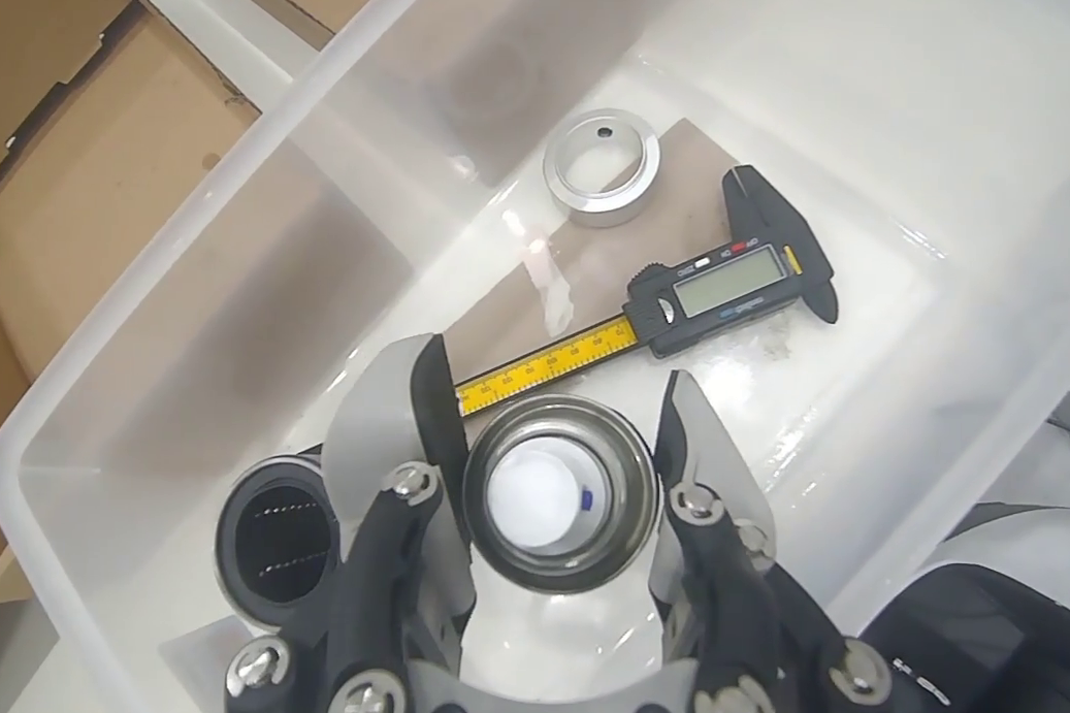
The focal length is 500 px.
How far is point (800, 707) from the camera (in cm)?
6.7
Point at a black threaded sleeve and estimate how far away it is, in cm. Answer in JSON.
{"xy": [279, 539], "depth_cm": 15.2}
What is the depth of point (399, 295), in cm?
22.7
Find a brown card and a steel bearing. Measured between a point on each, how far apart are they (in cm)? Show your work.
Brown card: at (667, 213), depth ≈ 21.2 cm
Steel bearing: at (639, 495), depth ≈ 11.4 cm
Gap in the image plane ≈ 10.3 cm
Depth gap = 21.2 − 11.4 = 9.8 cm
Straight-line distance = √(gap in the image plane² + depth gap²) = √(10.3² + 9.8²) = 14.2 cm
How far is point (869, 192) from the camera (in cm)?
19.9
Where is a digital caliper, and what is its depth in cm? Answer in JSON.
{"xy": [683, 304], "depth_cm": 18.6}
